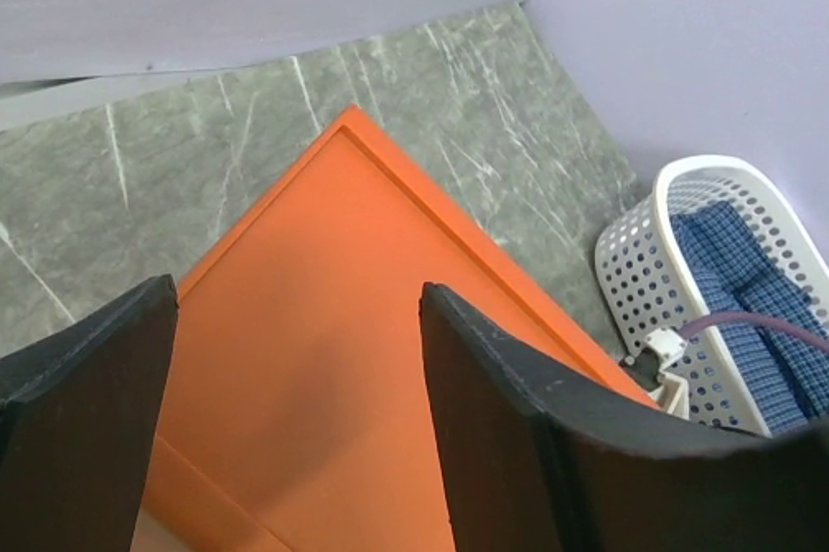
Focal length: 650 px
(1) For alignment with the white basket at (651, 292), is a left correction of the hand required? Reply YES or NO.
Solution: NO
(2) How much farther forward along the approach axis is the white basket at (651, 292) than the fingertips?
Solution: About 0.187 m.
